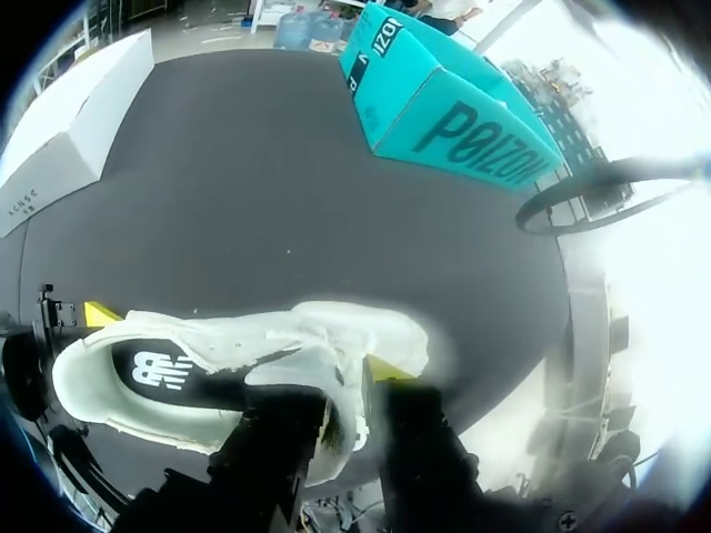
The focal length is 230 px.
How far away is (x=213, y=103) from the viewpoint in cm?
22.3

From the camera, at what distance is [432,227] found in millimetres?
293

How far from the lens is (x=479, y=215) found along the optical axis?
0.34m

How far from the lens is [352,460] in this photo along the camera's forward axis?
0.616ft

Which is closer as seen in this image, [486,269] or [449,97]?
[449,97]

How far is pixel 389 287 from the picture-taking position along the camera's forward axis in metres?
0.25

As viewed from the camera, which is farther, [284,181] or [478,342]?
[478,342]

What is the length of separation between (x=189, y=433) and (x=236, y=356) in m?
0.08

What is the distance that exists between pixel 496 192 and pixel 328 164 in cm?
34.6

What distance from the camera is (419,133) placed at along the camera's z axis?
9.73 inches

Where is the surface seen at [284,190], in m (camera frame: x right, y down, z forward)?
(-0.067, -0.084, 0.233)

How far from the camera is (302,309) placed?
20.0 centimetres

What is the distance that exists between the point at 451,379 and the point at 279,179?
0.31 m

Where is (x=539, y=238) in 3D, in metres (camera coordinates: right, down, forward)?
(0.471, -0.077, 0.434)

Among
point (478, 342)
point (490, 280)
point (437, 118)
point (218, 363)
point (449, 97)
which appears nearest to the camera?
point (218, 363)

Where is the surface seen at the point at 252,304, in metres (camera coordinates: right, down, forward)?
(-0.086, 0.032, 0.198)

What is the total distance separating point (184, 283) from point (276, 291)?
3.53 inches

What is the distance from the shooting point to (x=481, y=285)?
0.30 metres

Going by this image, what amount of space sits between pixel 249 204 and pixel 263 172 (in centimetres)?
4.3

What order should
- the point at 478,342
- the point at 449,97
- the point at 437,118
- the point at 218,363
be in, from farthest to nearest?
the point at 478,342, the point at 437,118, the point at 449,97, the point at 218,363

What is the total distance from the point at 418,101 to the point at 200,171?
0.25 meters

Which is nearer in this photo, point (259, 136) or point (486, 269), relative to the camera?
point (259, 136)

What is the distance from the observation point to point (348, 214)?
25.2cm
